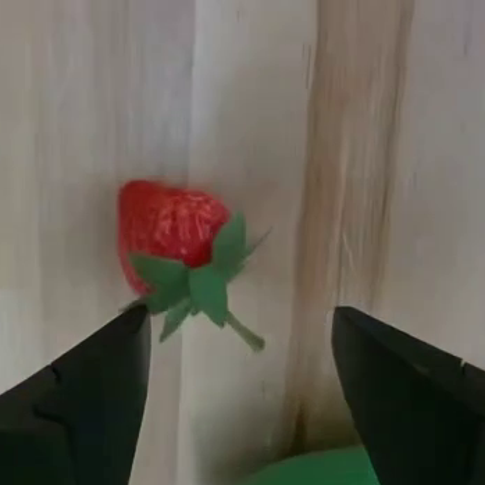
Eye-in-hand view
My fingers reach the small red strawberry at pixel <175, 238> once I move 19 mm left, 18 mm up and 9 mm forward.
